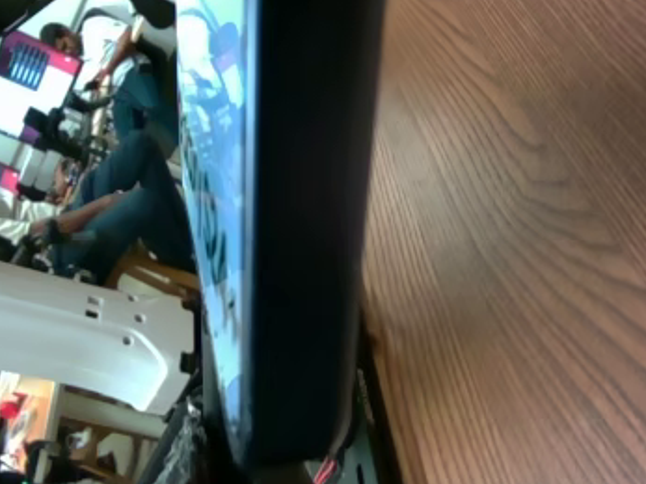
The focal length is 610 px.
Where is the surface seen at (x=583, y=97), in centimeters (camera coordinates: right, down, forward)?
(17.1, -9.6, 42.1)

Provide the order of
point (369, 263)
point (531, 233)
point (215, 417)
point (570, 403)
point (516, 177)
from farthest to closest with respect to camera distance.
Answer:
point (369, 263) > point (516, 177) > point (531, 233) > point (570, 403) > point (215, 417)

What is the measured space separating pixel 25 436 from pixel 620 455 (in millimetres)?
1563

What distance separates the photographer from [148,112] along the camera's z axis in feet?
9.95

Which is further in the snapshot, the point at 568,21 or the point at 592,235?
the point at 568,21

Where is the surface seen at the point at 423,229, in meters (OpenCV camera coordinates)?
(0.079, -0.010, 0.503)

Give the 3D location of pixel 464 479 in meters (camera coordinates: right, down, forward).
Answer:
(0.084, 0.144, 0.388)

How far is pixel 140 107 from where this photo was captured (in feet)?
9.96

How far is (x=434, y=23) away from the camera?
1.977ft

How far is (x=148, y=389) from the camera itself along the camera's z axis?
0.39 m

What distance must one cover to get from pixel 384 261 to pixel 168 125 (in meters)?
2.73

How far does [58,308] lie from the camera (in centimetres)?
35.0

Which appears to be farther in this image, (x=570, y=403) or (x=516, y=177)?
(x=516, y=177)

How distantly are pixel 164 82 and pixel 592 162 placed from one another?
3082 mm

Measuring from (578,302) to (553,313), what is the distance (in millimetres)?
16

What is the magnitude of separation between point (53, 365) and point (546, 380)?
0.965 ft

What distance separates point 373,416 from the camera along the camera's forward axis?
456mm

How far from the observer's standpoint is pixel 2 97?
2.86 meters

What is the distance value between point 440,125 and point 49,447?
128.1 centimetres

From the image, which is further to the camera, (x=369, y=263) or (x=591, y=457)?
(x=369, y=263)

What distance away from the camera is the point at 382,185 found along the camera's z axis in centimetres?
57.2

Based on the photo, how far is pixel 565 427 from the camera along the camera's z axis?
0.35 meters

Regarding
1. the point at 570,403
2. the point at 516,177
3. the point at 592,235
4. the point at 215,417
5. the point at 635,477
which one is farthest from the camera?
the point at 516,177
